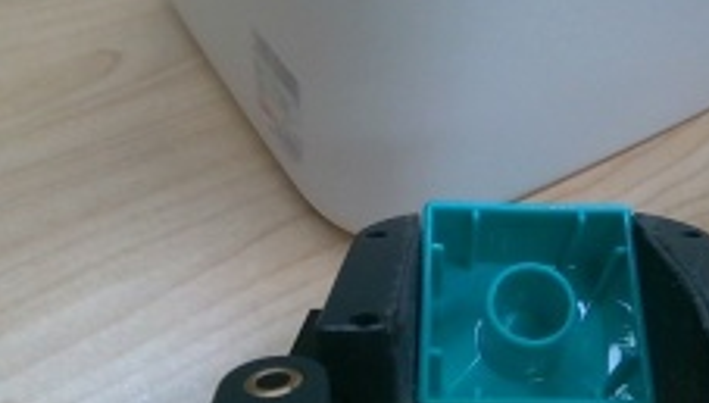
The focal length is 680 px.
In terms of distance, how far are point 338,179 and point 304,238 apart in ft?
0.125

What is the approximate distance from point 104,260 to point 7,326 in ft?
0.099

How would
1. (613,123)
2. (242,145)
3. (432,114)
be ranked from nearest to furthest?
1. (432,114)
2. (613,123)
3. (242,145)

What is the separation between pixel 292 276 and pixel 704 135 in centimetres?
18.5

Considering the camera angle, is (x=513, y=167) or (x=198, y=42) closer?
(x=513, y=167)

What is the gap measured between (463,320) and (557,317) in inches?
0.54

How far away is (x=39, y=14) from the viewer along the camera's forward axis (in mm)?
275

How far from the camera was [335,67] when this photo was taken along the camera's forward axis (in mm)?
162

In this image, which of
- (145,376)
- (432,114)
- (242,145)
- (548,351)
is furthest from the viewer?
(242,145)

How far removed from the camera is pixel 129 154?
23.9 cm

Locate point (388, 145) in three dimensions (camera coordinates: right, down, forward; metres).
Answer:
(0.009, -0.014, 0.176)

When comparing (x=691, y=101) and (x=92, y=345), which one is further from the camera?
(x=691, y=101)

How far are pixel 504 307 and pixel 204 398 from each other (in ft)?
0.392

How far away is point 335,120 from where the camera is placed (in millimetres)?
176

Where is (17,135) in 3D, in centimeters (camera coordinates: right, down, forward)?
(-10.8, -2.1, 24.0)

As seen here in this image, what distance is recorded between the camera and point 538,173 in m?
0.221

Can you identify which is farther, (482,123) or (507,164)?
(507,164)

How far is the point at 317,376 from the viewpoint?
7.1 centimetres

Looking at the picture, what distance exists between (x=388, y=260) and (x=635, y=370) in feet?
0.119

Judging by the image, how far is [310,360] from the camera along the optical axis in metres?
0.074

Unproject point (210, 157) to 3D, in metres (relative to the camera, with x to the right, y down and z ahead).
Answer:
(-0.048, -0.015, 0.242)

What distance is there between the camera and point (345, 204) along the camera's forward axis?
0.203 meters

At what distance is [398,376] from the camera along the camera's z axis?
7.5 cm
